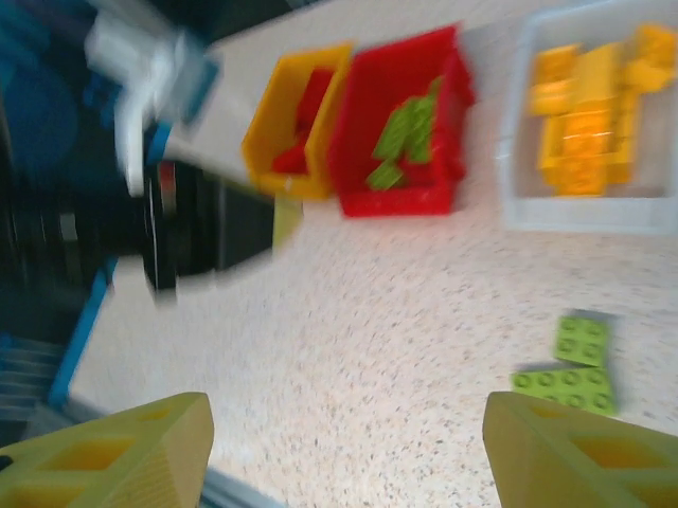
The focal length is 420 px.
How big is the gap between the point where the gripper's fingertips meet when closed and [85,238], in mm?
176

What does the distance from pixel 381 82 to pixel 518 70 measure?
17.2 centimetres

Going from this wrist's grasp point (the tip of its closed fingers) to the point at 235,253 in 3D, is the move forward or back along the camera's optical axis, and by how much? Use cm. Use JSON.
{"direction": "forward", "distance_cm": 15.0}

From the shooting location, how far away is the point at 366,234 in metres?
0.460

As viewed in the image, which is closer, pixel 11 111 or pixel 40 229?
pixel 40 229

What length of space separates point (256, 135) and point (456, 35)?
0.252m

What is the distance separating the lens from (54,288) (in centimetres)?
20.6

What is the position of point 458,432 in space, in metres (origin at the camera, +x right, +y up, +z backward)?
(0.096, -0.142, -0.337)

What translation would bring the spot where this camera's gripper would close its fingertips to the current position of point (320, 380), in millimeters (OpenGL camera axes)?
(-22, -90, -331)

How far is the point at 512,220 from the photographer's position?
0.339m

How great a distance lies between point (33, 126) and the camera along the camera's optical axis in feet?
2.259

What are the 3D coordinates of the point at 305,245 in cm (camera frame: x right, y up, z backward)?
(-4.2, 1.6, -50.2)

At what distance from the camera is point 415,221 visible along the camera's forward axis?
43.0 cm

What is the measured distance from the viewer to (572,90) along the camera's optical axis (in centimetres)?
31.7

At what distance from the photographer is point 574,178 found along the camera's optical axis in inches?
12.50

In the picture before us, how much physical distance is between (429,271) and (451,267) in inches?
0.87

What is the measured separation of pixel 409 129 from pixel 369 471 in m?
0.340

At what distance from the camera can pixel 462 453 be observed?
1.082ft

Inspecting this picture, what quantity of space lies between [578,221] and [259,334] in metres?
0.351

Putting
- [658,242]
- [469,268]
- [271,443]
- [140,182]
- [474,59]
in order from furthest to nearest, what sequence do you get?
[474,59]
[271,443]
[469,268]
[658,242]
[140,182]

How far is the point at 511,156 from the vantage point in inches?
12.53

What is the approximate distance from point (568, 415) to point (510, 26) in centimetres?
49.6

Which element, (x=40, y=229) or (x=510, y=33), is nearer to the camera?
(x=40, y=229)

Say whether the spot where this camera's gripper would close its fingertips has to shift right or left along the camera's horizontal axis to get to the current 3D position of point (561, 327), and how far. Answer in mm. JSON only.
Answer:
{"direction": "right", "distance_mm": 163}

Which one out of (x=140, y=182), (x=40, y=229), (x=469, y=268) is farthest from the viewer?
(x=469, y=268)

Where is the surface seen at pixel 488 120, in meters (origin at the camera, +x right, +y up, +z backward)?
(0.153, 0.143, -0.427)

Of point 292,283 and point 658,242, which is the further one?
point 292,283
